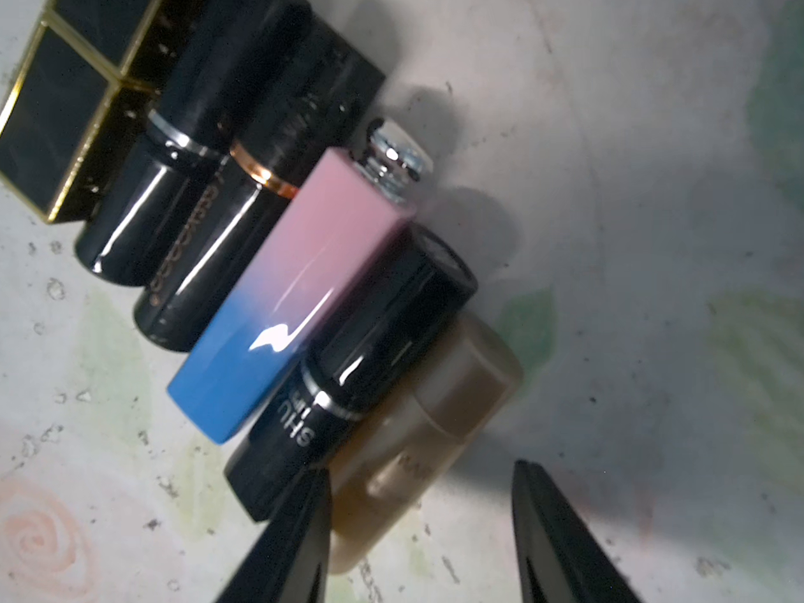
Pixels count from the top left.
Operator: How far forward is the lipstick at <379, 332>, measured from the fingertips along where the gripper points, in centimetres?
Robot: approx. 1.0 centimetres
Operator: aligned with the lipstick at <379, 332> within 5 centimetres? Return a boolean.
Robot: true
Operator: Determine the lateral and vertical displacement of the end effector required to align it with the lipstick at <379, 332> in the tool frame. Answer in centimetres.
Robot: left: 0.8 centimetres, then up: 3.1 centimetres
